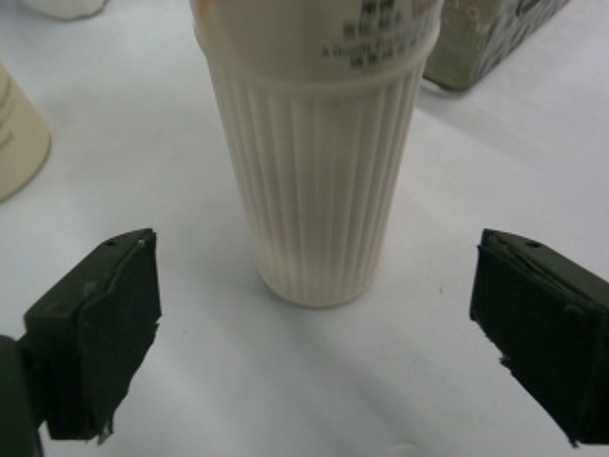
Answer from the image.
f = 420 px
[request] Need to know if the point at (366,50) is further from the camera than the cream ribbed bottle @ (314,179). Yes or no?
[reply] No.
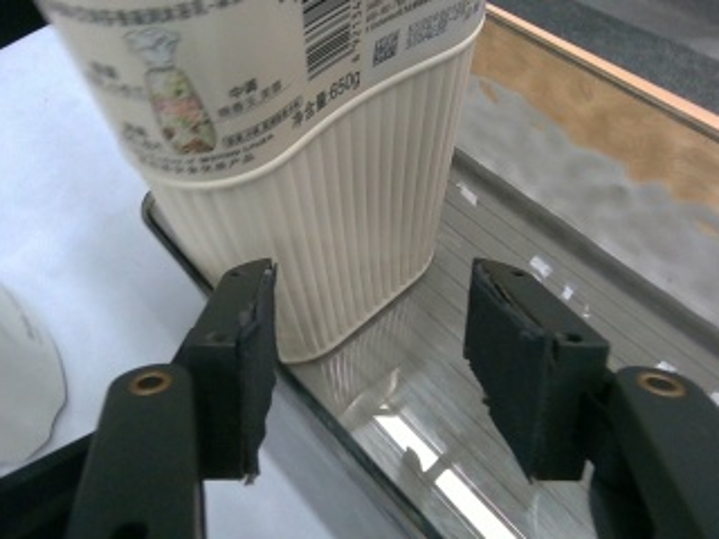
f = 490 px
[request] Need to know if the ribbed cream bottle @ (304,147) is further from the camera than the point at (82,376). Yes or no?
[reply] No.
